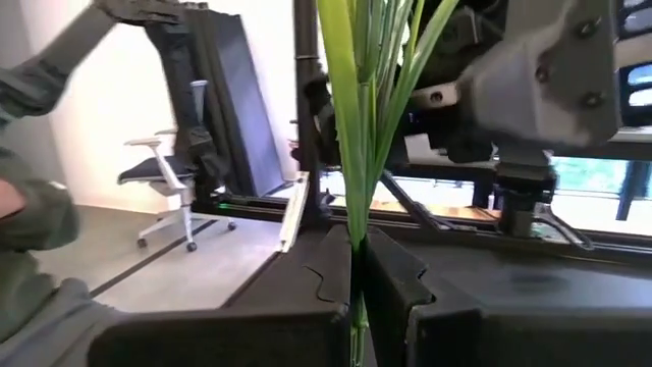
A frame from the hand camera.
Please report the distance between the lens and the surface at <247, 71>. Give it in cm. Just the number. 309.7
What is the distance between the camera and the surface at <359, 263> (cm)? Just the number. 9.3
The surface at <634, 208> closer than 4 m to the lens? Yes
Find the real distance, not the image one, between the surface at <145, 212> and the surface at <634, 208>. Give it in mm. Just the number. 3966
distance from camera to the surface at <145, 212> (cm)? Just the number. 320.4
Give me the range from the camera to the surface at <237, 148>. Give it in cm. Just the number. 297.9
